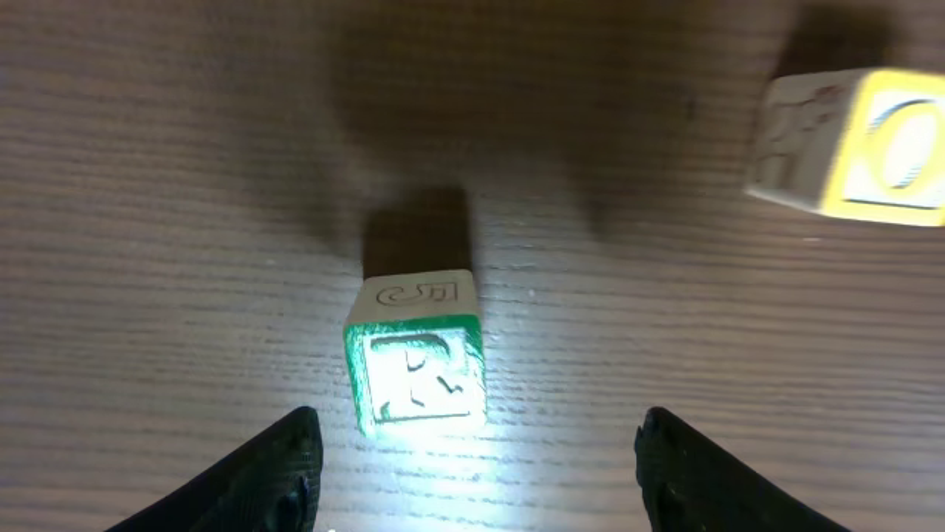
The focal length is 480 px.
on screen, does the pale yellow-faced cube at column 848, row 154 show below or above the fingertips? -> Above.
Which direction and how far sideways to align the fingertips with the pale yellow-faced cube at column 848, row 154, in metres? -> 0.077 metres right.
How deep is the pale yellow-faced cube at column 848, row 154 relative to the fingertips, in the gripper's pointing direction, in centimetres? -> 2.7 centimetres.
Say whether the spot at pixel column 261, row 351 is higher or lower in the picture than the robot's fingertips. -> Higher.
